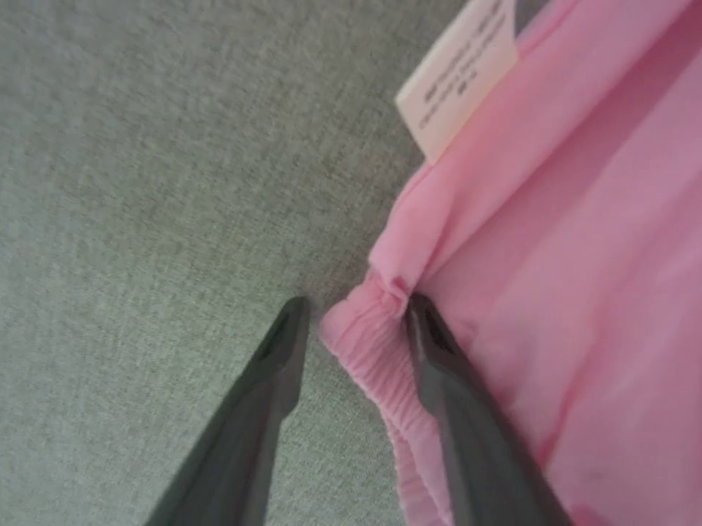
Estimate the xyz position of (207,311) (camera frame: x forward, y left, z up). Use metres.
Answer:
(0.114, 0.044, -0.015)

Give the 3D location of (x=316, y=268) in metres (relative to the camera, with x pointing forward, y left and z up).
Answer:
(0.102, 0.010, -0.002)

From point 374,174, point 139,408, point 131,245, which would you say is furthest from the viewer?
point 139,408

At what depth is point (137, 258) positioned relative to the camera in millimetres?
113

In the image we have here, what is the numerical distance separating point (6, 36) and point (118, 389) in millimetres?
116

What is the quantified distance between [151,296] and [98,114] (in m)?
0.055

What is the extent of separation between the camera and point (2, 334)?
0.137 meters

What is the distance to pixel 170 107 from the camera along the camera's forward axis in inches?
3.78

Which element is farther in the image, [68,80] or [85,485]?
[85,485]

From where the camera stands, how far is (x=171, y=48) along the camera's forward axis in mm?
91

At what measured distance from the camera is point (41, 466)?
15.8 cm

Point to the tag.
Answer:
(459, 76)

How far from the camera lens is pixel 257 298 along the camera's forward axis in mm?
109

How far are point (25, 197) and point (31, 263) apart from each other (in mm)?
23

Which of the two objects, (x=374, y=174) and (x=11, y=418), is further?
(x=11, y=418)

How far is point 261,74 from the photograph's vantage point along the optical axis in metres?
0.089

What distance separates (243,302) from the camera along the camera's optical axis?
110 mm

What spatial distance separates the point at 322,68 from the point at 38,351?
0.469 feet
